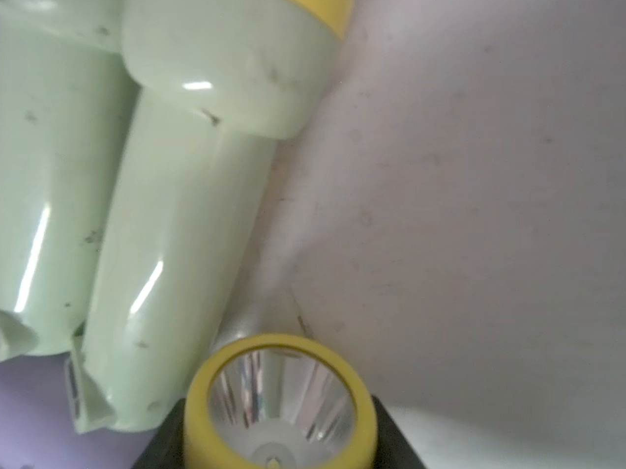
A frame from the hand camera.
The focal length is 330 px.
closer to camera (the surface at 106,331 vs the surface at 424,325): the surface at 106,331
the surface at 134,179/the surface at 463,372 farther from lens: the surface at 463,372
3D distance between the surface at 463,372 and the surface at 106,331: 10 centimeters
depth to the surface at 484,106: 9 centimeters
the surface at 624,370 depth estimate: 9 centimeters
Euclidean distance the surface at 134,179 to the surface at 624,370: 13 centimeters
lens-to-surface at 201,366 distance: 9 centimeters
